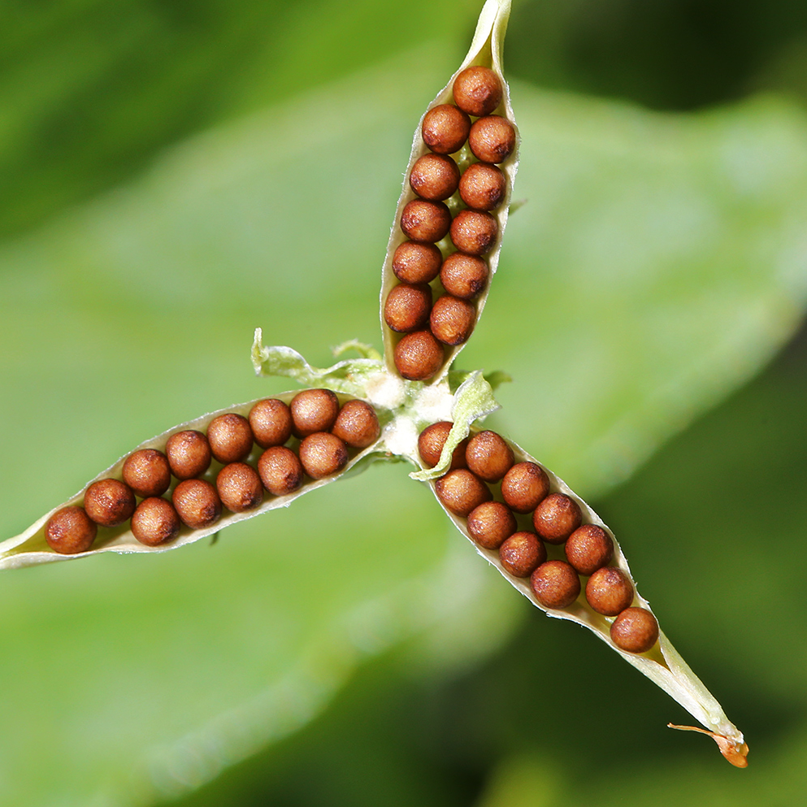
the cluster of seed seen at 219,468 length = 0.4 inches
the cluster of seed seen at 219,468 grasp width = 0.1 inches
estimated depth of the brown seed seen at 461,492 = 2.1 inches
